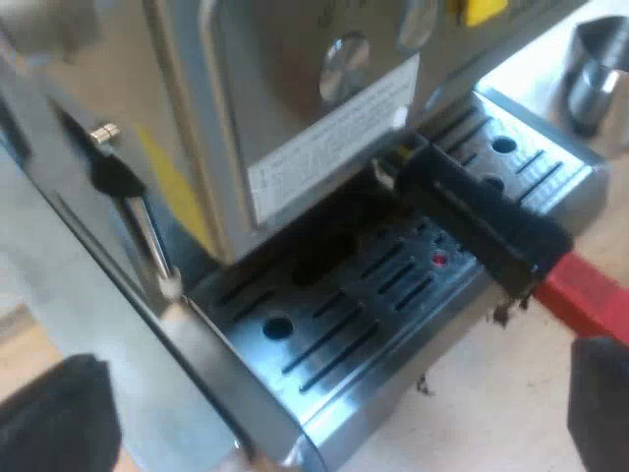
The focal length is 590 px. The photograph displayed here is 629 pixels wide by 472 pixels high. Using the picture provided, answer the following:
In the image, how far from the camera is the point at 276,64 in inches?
5.74

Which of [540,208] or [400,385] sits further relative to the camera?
[540,208]

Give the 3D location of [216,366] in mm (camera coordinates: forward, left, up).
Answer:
(359, 63, -69)

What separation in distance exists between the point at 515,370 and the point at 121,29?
1.151ft

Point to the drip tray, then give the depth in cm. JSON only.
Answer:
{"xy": [333, 334], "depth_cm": 36.4}

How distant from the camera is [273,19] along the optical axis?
136 mm

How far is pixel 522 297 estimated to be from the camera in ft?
0.772

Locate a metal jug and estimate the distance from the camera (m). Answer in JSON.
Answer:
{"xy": [595, 70], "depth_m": 0.461}

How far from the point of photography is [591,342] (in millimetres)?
112

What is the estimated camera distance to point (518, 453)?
1.242 feet

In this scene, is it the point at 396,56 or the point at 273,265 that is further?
the point at 273,265

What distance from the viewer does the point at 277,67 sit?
147mm

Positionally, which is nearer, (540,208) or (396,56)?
(396,56)

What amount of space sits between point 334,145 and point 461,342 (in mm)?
273

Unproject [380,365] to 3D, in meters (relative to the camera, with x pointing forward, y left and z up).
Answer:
(0.355, -0.035, -0.068)

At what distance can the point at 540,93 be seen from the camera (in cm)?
54.7

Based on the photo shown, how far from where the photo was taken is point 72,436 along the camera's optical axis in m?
0.102

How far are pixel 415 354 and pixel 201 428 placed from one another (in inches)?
5.21

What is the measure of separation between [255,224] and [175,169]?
0.098 ft

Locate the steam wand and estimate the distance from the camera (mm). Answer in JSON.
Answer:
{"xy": [147, 236], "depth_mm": 314}
